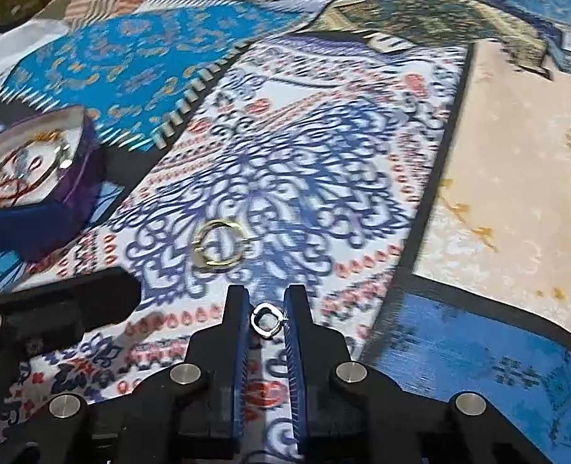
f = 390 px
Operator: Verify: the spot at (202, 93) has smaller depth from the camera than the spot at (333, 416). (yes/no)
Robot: No.
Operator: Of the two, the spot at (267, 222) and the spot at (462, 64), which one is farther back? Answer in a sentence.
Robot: Between the spot at (267, 222) and the spot at (462, 64), the more distant from the lens is the spot at (462, 64).
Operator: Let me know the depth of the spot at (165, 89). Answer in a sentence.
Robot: The camera is separated from the spot at (165, 89) by 26.2 cm.
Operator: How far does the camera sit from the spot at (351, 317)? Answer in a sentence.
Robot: The estimated depth of the spot at (351, 317) from the camera is 12.2 cm.
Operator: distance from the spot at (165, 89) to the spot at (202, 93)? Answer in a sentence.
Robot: The direct distance between the spot at (165, 89) and the spot at (202, 93) works out to 3.2 cm.
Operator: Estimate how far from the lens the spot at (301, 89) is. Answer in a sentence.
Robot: The distance between the lens and the spot at (301, 89) is 24.8 cm.
